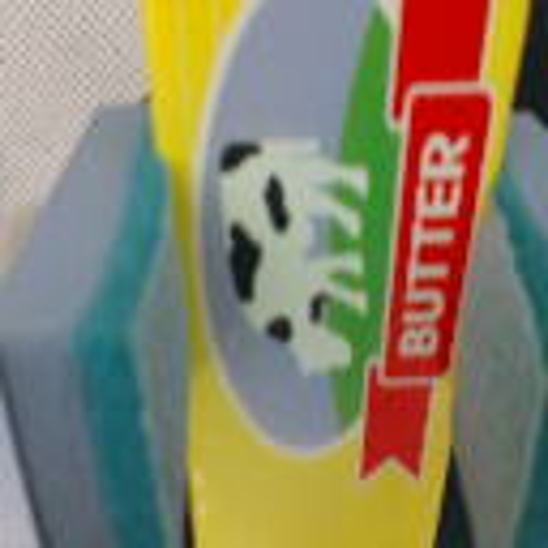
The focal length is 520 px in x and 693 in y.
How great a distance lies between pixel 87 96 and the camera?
0.154 metres

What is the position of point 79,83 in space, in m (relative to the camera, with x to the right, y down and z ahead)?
(-0.057, -0.043, 0.153)

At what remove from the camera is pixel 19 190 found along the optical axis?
164 millimetres

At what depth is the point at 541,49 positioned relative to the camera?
0.147 metres

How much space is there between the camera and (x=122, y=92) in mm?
154

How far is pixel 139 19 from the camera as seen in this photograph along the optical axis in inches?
5.85

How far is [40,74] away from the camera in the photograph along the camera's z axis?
0.153 m

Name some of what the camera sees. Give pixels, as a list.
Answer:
- yellow butter packet (323,280)

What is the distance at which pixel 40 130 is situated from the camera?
0.519 ft

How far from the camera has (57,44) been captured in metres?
0.150
